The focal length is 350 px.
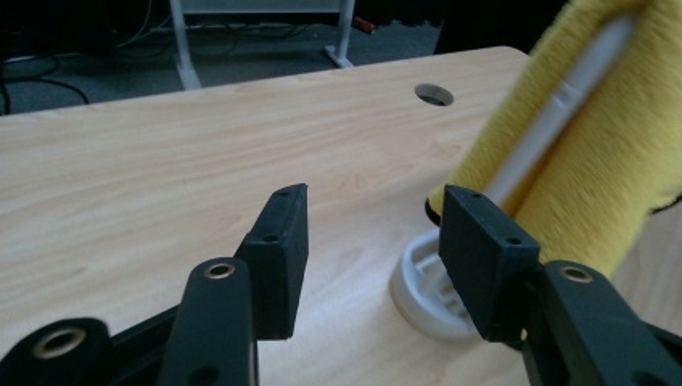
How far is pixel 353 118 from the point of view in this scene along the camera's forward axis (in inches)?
14.37

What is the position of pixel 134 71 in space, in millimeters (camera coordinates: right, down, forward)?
(-867, -511, 1451)

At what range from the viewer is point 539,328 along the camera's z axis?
0.068 metres

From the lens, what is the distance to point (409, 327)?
21.9cm

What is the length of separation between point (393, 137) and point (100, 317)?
276 millimetres

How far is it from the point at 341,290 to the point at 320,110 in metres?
0.205

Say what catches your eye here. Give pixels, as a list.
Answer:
- cloth (579, 161)

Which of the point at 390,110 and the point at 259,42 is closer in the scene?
the point at 390,110

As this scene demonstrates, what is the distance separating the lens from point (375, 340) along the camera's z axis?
21.0 cm

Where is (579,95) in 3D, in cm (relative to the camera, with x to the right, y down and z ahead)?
(7.3, -3.0, 10.7)

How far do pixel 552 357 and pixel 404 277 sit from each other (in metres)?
0.151

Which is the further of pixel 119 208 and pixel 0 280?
pixel 119 208

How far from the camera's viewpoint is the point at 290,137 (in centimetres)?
32.8

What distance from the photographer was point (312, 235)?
0.839 feet

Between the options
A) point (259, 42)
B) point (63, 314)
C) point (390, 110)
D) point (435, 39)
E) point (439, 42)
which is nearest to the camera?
point (63, 314)

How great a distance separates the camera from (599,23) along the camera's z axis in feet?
0.344

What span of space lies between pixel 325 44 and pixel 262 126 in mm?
1740

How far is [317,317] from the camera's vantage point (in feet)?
0.704
